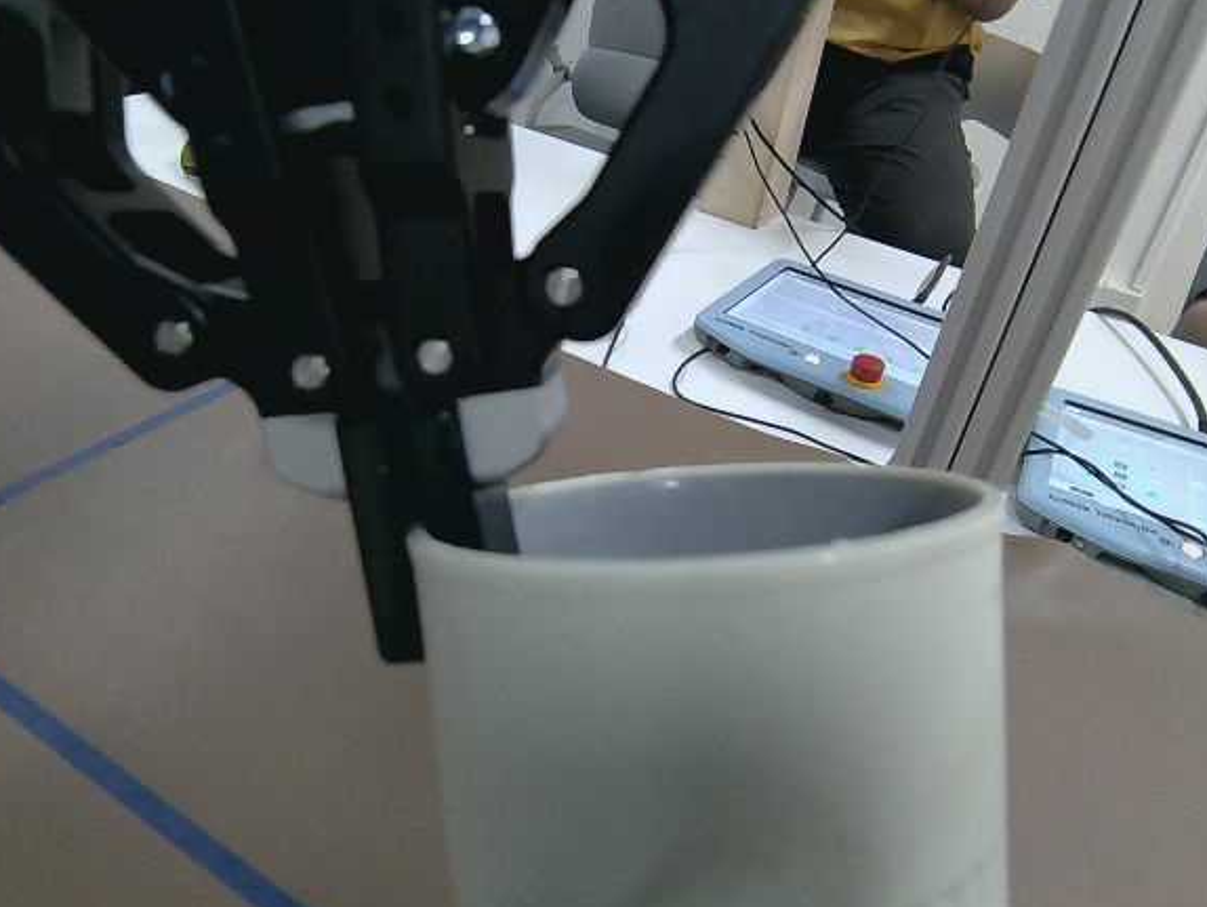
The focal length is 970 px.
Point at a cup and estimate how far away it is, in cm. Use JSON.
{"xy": [718, 701], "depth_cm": 11.2}
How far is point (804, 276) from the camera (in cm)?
104.1
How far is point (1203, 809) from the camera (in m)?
0.426
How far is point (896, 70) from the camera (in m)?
1.508
